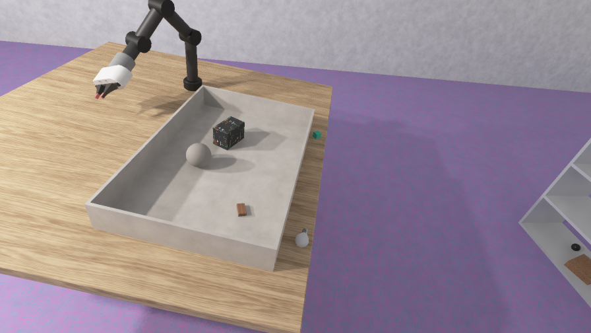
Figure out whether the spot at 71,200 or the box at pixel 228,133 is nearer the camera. spot at 71,200
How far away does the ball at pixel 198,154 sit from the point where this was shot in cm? 85.4
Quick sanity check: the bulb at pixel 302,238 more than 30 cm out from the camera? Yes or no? yes
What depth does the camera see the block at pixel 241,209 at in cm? 78.6
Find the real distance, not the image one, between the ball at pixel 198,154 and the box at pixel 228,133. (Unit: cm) 12.5
